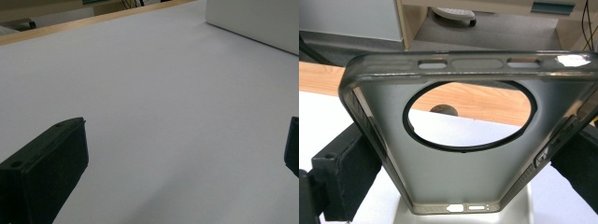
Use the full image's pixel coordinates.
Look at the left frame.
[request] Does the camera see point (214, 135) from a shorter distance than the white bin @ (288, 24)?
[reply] Yes.
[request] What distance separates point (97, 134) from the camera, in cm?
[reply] 20
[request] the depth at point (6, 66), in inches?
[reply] 11
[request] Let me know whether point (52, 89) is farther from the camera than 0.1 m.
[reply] Yes.
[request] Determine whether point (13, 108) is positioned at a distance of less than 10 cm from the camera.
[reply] No.
